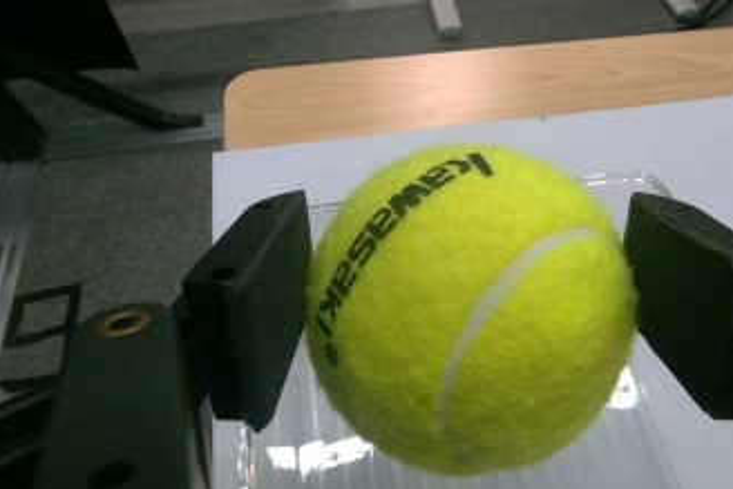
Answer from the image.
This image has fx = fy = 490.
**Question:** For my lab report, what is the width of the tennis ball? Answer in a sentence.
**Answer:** The estimated width of the tennis ball is 5.4 cm.

